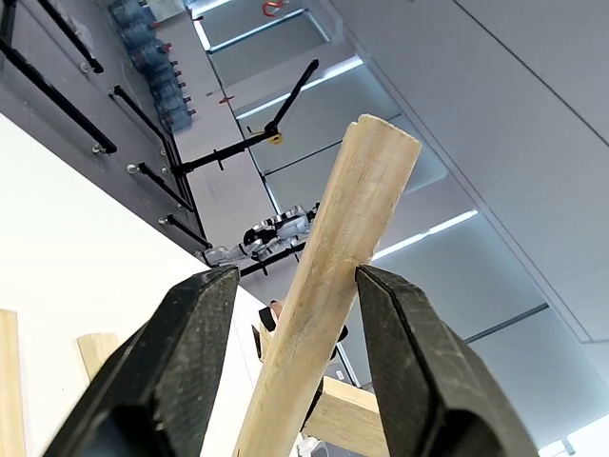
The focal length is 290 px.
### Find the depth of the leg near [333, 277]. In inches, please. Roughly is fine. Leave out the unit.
4

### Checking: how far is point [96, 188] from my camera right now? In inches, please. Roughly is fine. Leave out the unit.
17

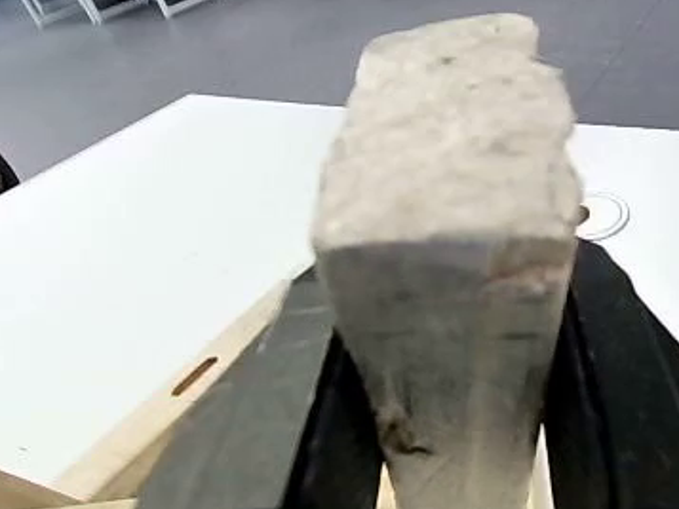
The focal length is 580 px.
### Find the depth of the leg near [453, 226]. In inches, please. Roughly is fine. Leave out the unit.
2

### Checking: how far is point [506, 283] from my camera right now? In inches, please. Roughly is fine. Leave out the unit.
2

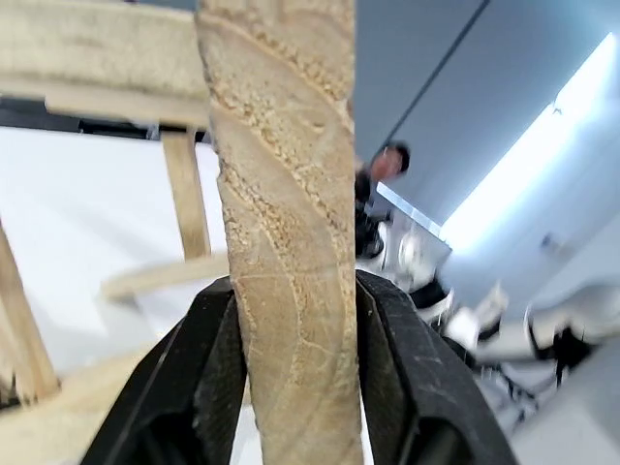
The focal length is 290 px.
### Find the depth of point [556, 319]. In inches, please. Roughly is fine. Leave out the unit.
14

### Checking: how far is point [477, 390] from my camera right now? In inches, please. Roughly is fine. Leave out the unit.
2

